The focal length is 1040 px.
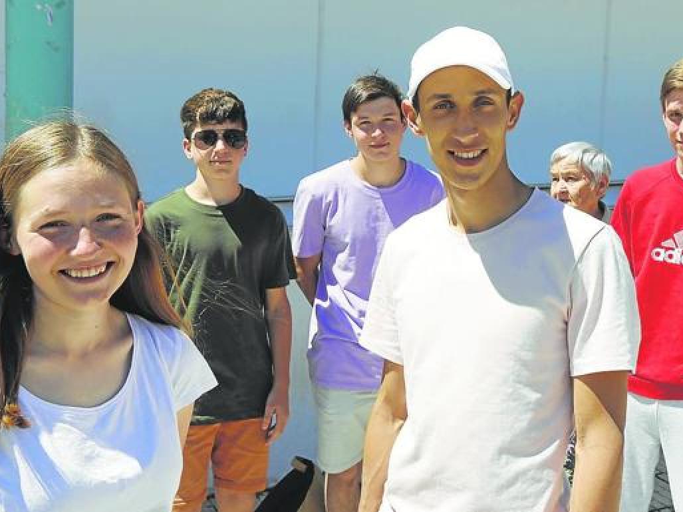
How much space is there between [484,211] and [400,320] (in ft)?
0.98

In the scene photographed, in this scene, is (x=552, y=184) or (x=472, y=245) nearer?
(x=472, y=245)

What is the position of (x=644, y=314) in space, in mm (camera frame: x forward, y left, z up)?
(3584, -1047, -201)

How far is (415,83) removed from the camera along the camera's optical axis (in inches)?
83.6

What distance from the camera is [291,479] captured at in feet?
13.7

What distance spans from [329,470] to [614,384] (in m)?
2.19

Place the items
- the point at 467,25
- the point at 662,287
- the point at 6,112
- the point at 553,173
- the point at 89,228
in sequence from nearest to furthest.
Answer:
1. the point at 89,228
2. the point at 6,112
3. the point at 662,287
4. the point at 553,173
5. the point at 467,25

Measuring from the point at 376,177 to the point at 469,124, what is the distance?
185 cm

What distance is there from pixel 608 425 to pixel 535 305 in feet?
0.85

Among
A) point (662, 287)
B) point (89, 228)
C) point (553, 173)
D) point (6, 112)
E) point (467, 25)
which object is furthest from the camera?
point (467, 25)

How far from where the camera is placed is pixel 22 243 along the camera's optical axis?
188 centimetres

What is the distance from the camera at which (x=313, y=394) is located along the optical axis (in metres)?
4.33

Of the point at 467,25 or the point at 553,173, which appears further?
the point at 467,25

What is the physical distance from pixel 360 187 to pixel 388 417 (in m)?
1.66

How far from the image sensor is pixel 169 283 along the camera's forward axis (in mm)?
3527

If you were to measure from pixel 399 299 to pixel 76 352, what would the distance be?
668 mm

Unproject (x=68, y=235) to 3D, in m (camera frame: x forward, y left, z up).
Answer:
(1.87, 0.49, 0.04)

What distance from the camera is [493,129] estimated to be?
2.08 m

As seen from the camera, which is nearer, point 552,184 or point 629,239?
point 629,239

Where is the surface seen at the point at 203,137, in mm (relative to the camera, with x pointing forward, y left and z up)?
(3578, 471, 406)

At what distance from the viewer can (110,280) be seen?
6.35ft

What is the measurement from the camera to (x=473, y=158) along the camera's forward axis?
208 centimetres

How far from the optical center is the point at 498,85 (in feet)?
6.84
